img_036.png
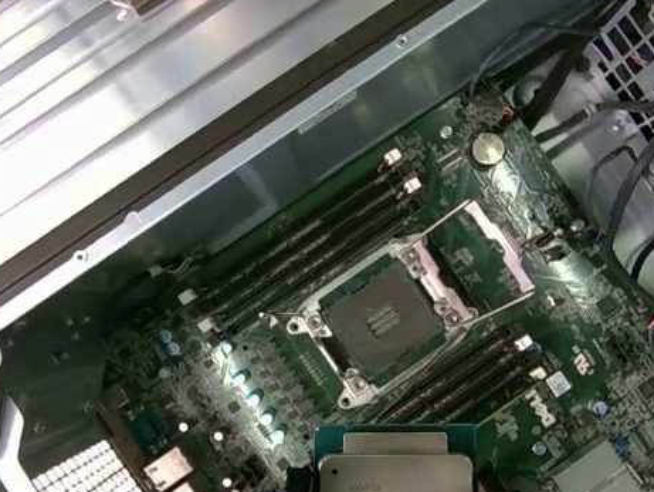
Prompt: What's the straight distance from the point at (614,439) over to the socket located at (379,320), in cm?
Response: Approx. 16.4 centimetres.

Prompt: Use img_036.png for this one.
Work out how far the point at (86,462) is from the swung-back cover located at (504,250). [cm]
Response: Approx. 23.9 centimetres.

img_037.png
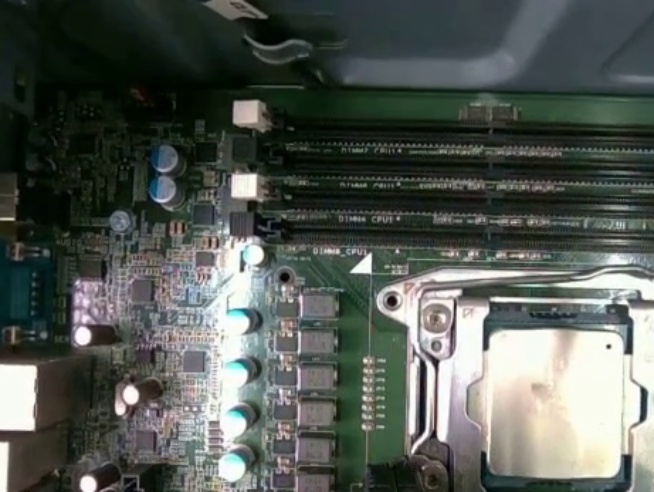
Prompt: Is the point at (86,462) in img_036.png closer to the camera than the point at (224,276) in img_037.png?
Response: No.

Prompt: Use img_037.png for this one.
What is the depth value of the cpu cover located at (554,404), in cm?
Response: Approx. 15.1 centimetres.

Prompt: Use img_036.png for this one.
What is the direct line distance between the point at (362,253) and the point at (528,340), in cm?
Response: Approx. 11.2 centimetres.

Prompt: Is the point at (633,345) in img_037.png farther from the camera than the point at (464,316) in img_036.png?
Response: No.

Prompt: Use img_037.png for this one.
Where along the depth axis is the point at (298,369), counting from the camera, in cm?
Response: Approx. 16.1 centimetres.

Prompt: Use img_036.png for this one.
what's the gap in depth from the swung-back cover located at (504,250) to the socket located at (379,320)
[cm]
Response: Approx. 4.7 centimetres.

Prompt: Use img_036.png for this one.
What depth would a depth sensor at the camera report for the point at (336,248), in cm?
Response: Approx. 34.8 centimetres.

